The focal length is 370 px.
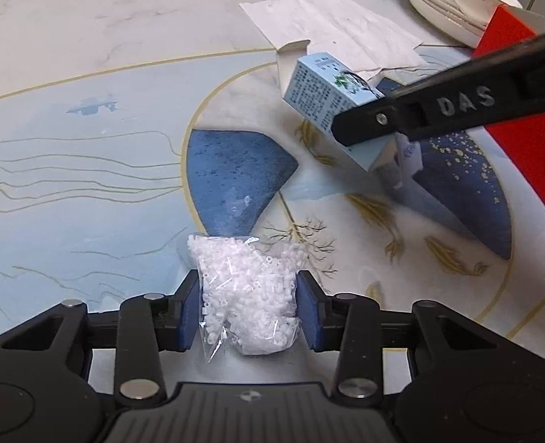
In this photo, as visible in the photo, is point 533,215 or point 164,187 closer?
point 164,187

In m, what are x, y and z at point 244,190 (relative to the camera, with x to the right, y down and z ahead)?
(-0.016, -0.018, 0.217)

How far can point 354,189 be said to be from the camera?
0.23 metres

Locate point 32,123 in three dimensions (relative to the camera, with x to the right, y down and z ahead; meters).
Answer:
(-0.166, -0.065, 0.214)

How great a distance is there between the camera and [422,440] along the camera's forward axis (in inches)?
1.88

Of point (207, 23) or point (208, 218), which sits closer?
point (208, 218)

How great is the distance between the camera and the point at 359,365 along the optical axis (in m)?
0.07

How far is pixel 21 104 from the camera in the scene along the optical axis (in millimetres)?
222

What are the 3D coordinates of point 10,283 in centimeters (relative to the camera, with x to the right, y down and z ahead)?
(-13.3, 3.5, 15.6)

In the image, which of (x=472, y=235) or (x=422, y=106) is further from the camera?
(x=472, y=235)

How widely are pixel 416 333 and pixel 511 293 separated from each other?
0.566ft

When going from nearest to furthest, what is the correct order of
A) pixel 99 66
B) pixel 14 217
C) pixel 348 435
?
1. pixel 348 435
2. pixel 14 217
3. pixel 99 66

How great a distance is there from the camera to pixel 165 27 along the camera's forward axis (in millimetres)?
303

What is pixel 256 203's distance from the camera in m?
0.21

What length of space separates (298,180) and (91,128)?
0.14 meters

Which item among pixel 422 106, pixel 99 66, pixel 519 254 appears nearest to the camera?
pixel 422 106

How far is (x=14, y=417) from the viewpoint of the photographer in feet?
0.15

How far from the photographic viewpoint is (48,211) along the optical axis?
7.21 inches

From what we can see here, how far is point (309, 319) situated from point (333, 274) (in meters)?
0.08

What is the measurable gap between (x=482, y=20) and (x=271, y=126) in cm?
36.3

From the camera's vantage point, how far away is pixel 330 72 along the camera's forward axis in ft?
0.65

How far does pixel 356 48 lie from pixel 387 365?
0.944ft

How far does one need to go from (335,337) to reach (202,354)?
80 mm
